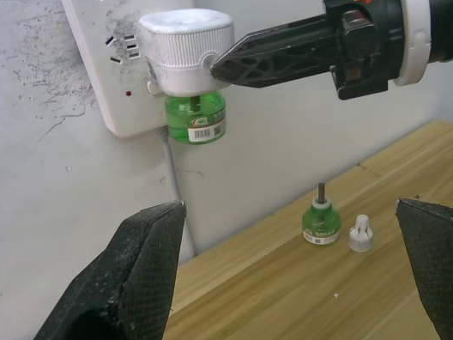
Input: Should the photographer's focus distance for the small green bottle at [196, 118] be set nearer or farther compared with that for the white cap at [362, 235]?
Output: nearer
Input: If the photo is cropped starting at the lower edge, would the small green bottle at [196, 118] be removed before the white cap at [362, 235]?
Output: no
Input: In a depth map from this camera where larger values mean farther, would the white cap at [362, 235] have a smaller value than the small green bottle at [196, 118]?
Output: no
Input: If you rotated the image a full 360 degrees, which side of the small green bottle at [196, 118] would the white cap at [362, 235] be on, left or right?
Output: right
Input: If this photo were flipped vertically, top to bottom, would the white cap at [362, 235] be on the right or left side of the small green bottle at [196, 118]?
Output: right
